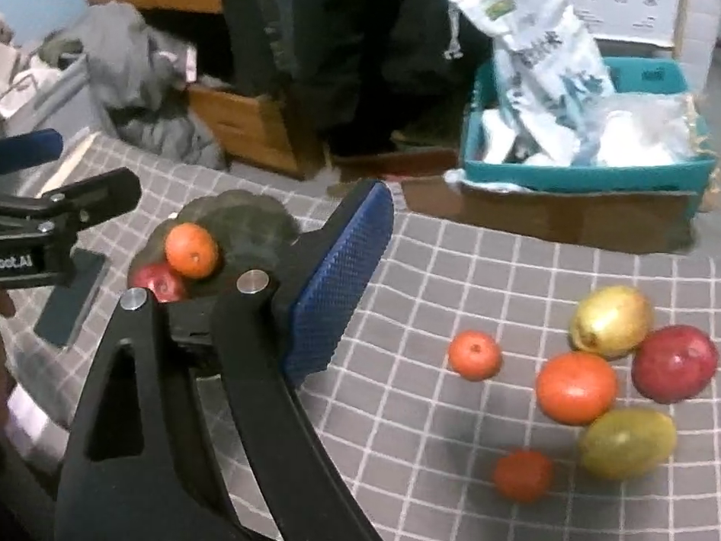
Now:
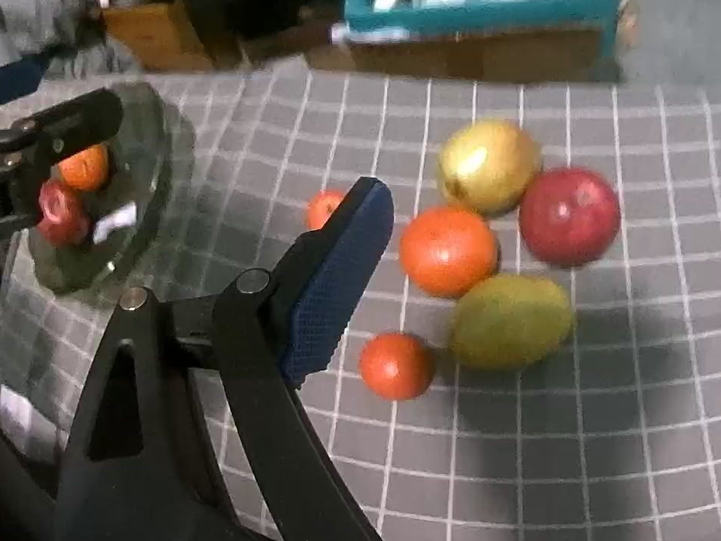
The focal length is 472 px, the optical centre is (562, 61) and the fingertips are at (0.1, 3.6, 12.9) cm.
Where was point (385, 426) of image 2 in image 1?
[505, 522]
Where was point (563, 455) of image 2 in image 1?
out of view
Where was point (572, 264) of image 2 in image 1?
[673, 399]
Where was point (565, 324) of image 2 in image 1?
[670, 446]
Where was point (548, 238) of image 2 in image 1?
[663, 381]
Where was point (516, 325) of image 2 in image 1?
[638, 446]
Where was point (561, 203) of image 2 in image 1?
[676, 355]
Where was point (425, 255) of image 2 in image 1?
[561, 391]
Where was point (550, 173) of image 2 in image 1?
[665, 330]
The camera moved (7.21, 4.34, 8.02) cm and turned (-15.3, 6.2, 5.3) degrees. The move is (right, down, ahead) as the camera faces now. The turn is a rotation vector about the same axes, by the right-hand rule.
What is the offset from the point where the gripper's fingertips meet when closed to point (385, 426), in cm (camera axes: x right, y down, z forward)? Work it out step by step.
Same point in image 1: (505, 522)
Lens distortion: too large to triangulate
Depth by eye ≈ 21.9 cm
Right of the camera ≈ -11.4 cm
Down from the camera ≈ 23.5 cm
Offset = (right, down, depth) − fingertips = (-11.4, 23.5, 21.9) − (0.1, 3.6, 12.9) = (-11.5, 19.9, 9.0) cm
Between the fingers? no
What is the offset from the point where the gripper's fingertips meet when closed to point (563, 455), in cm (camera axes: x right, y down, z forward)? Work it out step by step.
Same point in image 1: out of view, so can't triangulate
Depth by eye ≈ 21.6 cm
Right of the camera ≈ 0.1 cm
Down from the camera ≈ 24.4 cm
Offset = (right, down, depth) − fingertips = (0.1, 24.4, 21.6) − (0.1, 3.6, 12.9) = (0.0, 20.8, 8.7) cm
Between the fingers? no
